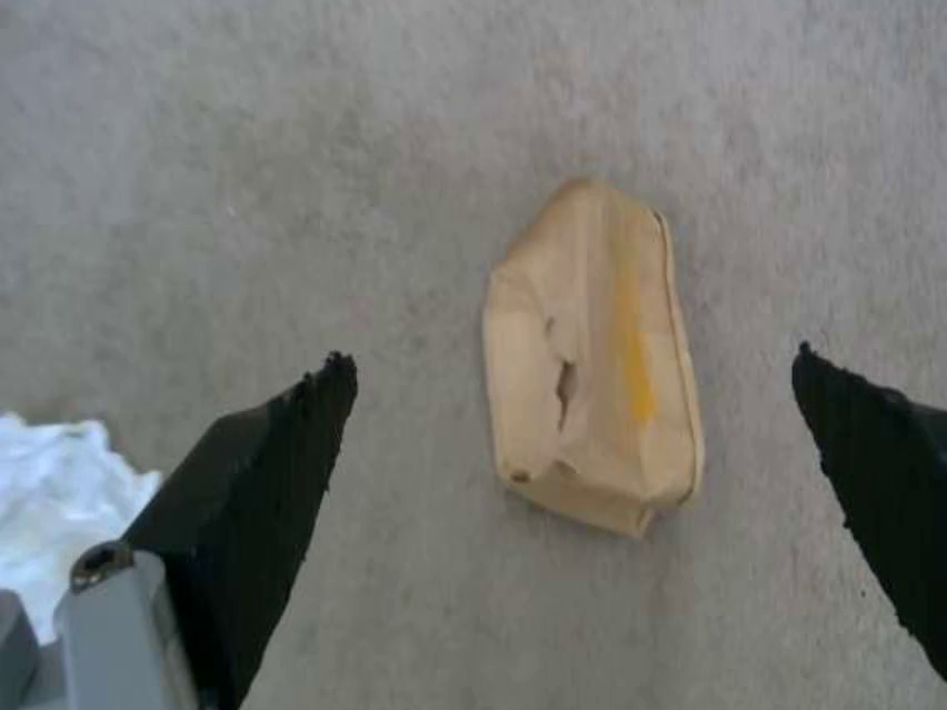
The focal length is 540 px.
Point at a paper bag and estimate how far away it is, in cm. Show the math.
Pixel: (595, 352)
Opposite edges: (485, 371), (687, 349)
Apparent size = √((687 - 485)² + (371 - 349)²) = 203 px
Physical size ≈ 12.6 cm
Distance from the camera = focal length · physical size / apparent size = 540 · 12.6 / 203 = 33.5 cm
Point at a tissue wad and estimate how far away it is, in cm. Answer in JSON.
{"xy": [56, 487], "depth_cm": 29.5}
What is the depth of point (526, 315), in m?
0.340
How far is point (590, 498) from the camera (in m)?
0.307
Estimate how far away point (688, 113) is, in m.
0.443
